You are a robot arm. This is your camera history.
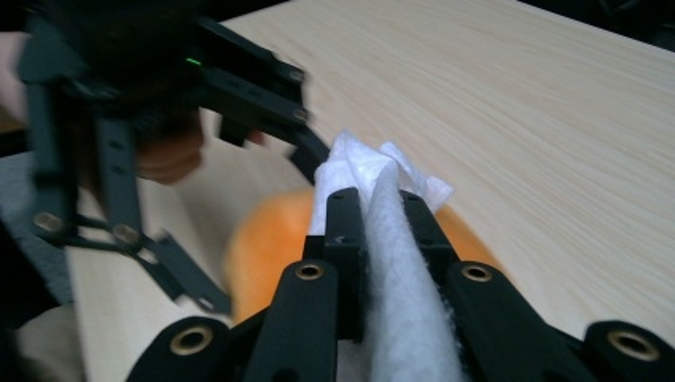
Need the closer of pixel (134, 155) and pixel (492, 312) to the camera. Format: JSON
{"answer": "pixel (492, 312)"}

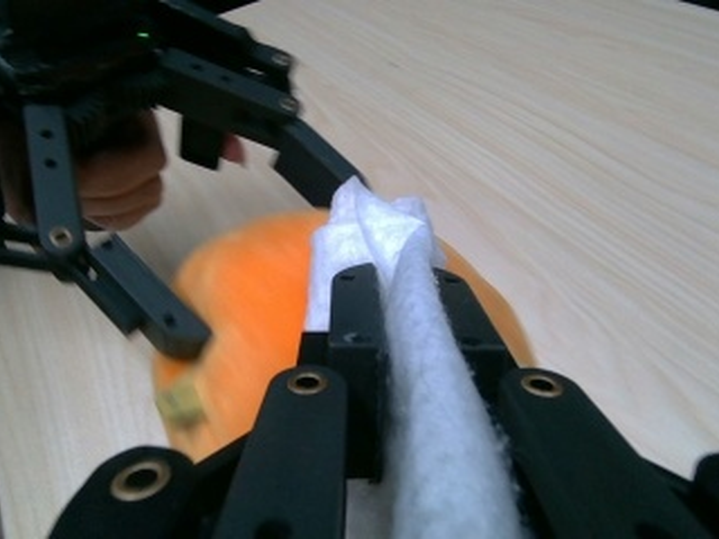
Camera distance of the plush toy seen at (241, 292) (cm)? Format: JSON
{"answer_cm": 12.1}

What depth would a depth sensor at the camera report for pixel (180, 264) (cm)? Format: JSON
{"answer_cm": 28.0}

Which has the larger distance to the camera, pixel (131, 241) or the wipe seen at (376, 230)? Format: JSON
{"answer": "pixel (131, 241)"}

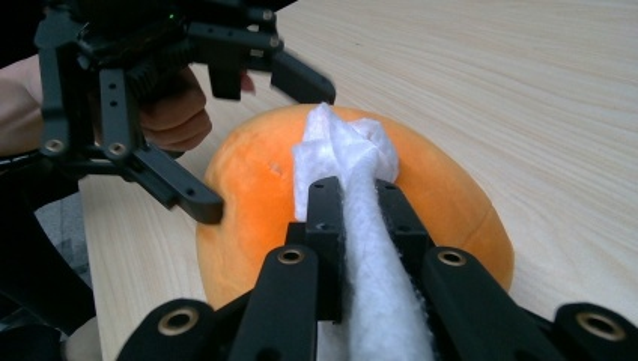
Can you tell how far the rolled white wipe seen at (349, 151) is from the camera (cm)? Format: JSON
{"answer_cm": 11.2}

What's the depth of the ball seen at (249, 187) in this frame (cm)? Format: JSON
{"answer_cm": 12.0}

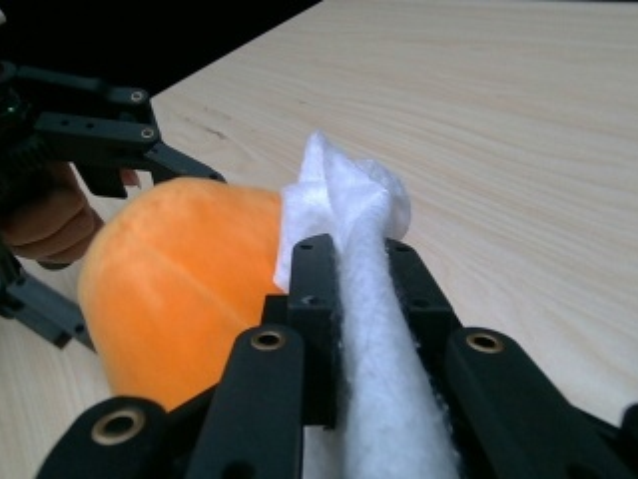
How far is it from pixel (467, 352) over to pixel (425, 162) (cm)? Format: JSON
{"answer_cm": 26.2}

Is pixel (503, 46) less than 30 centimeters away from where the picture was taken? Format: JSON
{"answer": false}

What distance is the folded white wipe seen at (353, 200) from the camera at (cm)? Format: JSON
{"answer_cm": 13.4}

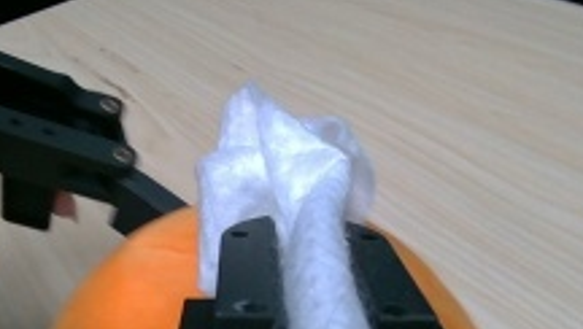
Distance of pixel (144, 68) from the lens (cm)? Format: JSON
{"answer_cm": 45.6}

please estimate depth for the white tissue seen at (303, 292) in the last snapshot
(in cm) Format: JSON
{"answer_cm": 8.6}

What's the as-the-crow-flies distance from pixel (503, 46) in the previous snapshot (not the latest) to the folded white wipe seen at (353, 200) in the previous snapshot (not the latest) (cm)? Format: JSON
{"answer_cm": 35.8}

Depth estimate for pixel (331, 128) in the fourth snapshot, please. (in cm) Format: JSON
{"answer_cm": 38.1}

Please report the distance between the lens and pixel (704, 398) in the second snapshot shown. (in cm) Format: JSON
{"answer_cm": 20.2}

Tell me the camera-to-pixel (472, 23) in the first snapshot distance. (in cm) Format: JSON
{"answer_cm": 45.5}

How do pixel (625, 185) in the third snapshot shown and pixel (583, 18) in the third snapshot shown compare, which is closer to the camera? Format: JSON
{"answer": "pixel (625, 185) in the third snapshot shown"}

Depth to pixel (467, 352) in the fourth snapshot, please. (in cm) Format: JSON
{"answer_cm": 6.7}

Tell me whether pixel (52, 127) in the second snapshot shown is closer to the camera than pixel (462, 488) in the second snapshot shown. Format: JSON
{"answer": false}

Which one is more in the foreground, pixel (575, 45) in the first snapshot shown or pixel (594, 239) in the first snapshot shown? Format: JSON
{"answer": "pixel (594, 239) in the first snapshot shown"}

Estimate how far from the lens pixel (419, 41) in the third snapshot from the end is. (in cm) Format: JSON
{"answer_cm": 36.2}

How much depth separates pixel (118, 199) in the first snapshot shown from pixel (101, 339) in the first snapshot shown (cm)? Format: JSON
{"answer_cm": 8.4}

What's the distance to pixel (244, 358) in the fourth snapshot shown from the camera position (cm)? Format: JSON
{"answer_cm": 6.4}

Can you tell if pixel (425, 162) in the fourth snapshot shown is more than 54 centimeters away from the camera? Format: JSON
{"answer": false}

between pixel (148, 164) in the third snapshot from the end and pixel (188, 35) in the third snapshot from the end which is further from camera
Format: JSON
{"answer": "pixel (188, 35) in the third snapshot from the end"}

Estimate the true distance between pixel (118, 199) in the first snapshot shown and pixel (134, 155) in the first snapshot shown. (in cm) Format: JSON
{"answer_cm": 2.0}

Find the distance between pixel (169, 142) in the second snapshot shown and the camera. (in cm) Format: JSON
{"answer_cm": 36.4}

